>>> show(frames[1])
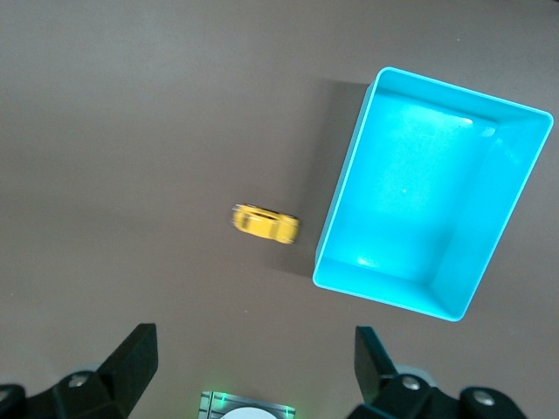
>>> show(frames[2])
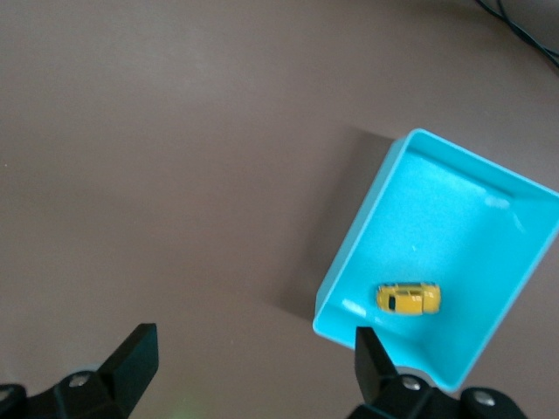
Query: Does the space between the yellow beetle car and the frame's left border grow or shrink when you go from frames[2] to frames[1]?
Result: Shrink.
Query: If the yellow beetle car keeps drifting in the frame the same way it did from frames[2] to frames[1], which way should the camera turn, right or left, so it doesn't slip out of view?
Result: Left.
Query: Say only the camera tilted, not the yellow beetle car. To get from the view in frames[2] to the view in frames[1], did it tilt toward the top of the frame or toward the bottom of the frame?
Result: Toward the bottom of the frame.
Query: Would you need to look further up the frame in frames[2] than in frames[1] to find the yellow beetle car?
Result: No.
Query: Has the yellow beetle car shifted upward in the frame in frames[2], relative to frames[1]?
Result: No.
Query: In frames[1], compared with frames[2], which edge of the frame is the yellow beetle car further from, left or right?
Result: Right.
